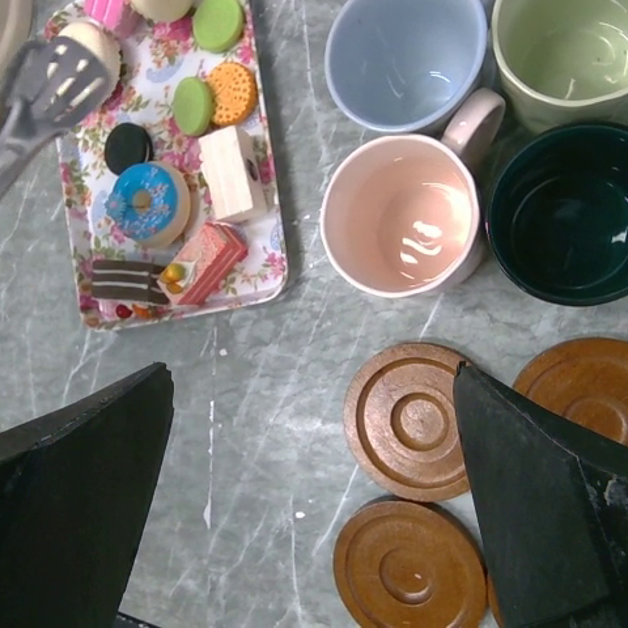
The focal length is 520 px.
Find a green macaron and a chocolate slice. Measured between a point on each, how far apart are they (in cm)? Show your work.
Green macaron: pixel (194, 97), depth ≈ 40.1 cm
Chocolate slice: pixel (118, 280), depth ≈ 42.5 cm
Difference across the image ≈ 15.8 cm
Depth difference = 42.5 - 40.1 = 2.4 cm
Distance = √(difference across the image² + depth difference²) = √(15.8² + 2.4²) = 16.0 cm
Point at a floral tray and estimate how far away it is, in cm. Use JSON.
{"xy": [161, 55], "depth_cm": 43.6}
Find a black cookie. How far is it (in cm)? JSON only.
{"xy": [127, 144], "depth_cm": 43.4}
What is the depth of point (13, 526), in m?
0.076
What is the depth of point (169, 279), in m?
0.381
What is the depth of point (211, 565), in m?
0.435
